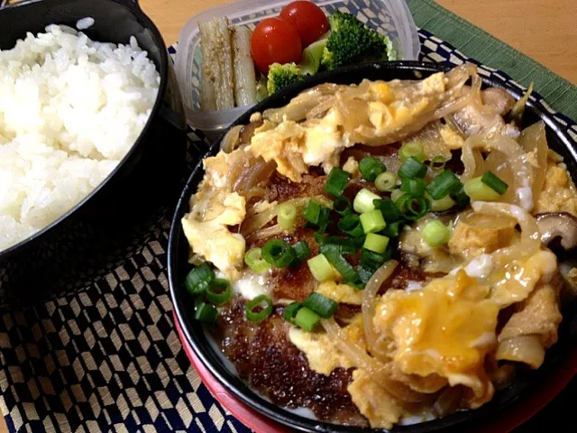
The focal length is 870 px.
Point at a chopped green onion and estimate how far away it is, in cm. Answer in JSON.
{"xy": [339, 262], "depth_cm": 33.0}
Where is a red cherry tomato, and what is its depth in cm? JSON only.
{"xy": [274, 43], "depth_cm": 47.8}
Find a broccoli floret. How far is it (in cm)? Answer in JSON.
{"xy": [353, 42], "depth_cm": 46.3}
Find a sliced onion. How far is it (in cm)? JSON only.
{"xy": [370, 364], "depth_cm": 30.9}
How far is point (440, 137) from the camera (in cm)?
35.6
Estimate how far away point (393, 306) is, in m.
0.298
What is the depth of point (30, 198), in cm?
40.0
